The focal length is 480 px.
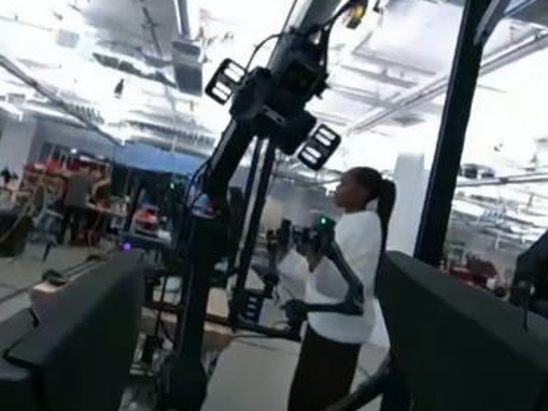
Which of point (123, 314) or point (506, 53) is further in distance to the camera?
point (506, 53)

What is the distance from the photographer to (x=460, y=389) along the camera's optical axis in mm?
81

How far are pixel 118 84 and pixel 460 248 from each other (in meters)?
4.35

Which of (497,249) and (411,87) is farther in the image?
(497,249)

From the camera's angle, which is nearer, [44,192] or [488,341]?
[488,341]

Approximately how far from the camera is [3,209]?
17.293 ft

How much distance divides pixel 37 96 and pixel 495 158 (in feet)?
17.36

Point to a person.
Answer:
(339, 298)

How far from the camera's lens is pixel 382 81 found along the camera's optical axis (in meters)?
4.86

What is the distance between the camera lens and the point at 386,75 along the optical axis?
4.75m

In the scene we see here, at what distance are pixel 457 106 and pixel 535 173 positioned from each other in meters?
5.23

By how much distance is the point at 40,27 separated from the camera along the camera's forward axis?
5.10 meters

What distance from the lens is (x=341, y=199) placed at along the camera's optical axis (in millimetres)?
2163

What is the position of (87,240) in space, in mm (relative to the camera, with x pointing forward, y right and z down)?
(5496, -2218, 420)

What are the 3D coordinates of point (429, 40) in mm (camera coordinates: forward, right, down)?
(3990, 1260, -1353)

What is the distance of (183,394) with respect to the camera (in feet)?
2.50

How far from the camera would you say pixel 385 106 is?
518.2 cm

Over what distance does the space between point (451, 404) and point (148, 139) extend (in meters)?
5.88
